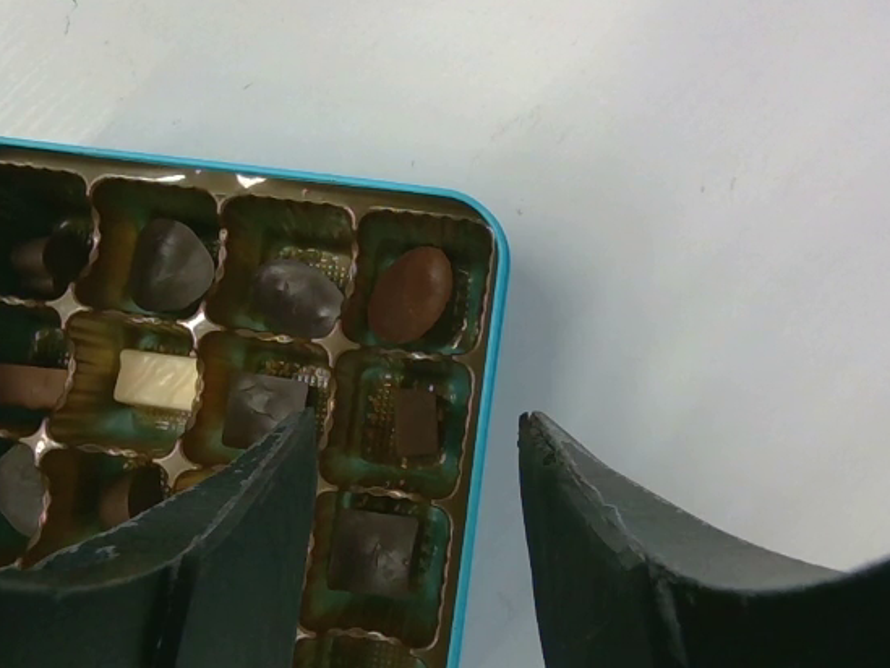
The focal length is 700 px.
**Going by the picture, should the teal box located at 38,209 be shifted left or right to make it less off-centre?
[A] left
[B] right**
B

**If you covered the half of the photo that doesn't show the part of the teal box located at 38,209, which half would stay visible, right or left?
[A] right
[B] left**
B

